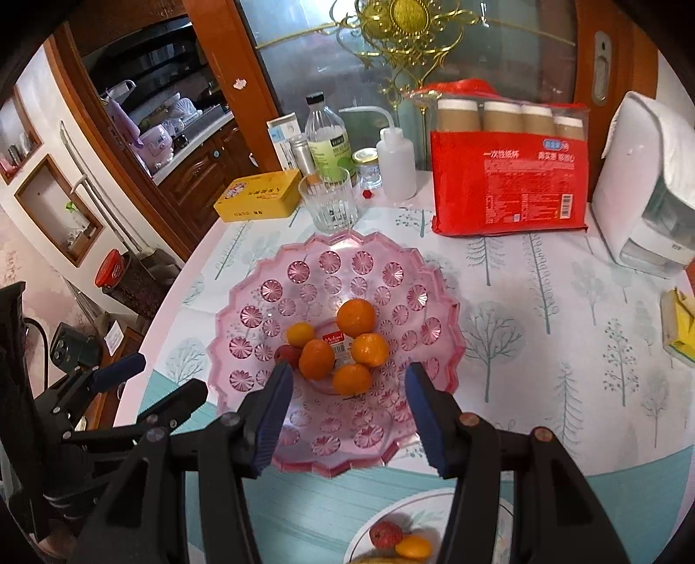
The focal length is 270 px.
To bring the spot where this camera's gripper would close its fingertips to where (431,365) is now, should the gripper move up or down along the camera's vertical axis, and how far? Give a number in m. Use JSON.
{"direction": "down", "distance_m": 0.027}

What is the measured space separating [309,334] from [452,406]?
242mm

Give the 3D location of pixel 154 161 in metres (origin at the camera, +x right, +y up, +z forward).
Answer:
(-0.946, 0.673, 0.906)

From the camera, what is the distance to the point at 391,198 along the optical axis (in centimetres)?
44.9

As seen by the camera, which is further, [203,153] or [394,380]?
[203,153]

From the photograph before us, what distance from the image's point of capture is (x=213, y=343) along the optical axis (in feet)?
0.93

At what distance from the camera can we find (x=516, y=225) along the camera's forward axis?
0.32m

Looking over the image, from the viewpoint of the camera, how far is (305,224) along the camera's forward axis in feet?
1.51

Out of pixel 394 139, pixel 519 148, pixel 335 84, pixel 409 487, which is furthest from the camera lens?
pixel 335 84

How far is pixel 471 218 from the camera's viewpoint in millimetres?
332

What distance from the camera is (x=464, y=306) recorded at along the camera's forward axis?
0.32m

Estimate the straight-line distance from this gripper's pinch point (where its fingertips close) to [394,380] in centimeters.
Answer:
15.6

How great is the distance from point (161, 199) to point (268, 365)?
108.8cm

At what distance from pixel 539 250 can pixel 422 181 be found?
0.26 meters

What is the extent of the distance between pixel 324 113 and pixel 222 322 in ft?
1.22

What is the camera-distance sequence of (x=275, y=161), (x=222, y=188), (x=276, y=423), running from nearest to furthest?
(x=276, y=423) → (x=275, y=161) → (x=222, y=188)

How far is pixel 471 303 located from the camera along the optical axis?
0.32 metres

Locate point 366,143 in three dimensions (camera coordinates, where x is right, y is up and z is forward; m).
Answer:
(0.035, 0.301, 0.449)

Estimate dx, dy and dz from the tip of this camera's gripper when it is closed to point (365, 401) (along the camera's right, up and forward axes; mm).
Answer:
(17, -72, 139)

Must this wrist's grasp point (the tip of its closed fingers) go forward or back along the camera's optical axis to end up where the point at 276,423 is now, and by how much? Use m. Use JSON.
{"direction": "back", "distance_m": 0.040}

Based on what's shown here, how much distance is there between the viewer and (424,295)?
28.0 centimetres

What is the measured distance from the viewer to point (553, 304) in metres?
0.28

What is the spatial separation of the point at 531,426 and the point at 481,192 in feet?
0.98

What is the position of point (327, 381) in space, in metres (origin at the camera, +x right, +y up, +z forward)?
(-0.025, -0.096, 0.300)

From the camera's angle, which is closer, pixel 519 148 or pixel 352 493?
pixel 352 493

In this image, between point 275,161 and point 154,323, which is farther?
point 275,161

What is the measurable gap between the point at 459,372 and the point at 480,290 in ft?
0.38
